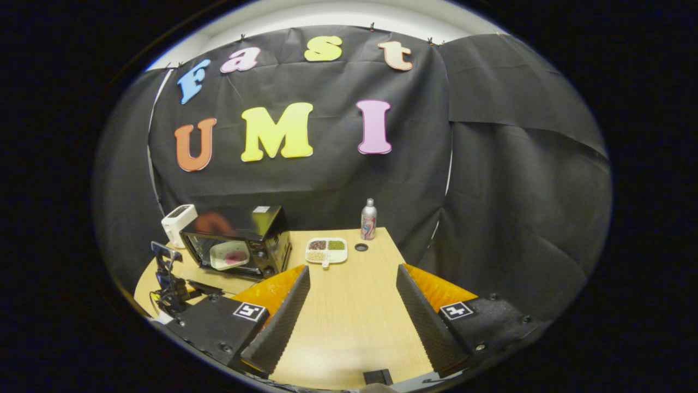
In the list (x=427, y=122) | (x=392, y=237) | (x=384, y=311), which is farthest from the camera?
(x=392, y=237)

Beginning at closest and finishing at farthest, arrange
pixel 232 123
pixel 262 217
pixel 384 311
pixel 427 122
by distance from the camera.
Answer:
pixel 384 311 → pixel 262 217 → pixel 232 123 → pixel 427 122

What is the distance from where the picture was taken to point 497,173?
1.892 ft

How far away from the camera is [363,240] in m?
0.749

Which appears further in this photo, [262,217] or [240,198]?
[240,198]

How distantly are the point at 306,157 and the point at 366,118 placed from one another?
0.362 metres

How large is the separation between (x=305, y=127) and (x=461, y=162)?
83.4 centimetres

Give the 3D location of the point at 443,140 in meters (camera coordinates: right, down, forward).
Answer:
(0.526, -0.390, 0.852)

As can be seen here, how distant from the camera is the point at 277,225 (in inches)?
21.04

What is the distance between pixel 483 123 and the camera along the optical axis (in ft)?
1.907

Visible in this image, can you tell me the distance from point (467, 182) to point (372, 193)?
521 millimetres

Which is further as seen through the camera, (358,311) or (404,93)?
(404,93)

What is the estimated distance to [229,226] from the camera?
0.452 m

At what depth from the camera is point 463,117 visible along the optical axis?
0.699 m

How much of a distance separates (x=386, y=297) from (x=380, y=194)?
596mm

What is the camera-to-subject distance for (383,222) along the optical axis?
96.7 cm

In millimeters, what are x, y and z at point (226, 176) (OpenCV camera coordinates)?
(-613, -133, 701)

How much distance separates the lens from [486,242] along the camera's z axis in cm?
64.9

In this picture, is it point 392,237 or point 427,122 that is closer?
point 427,122

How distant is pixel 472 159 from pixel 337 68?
88.4 centimetres

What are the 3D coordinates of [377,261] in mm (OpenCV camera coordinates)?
(97, 252, 600)

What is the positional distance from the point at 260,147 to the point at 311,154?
25.8 centimetres

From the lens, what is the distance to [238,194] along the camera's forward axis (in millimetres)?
742
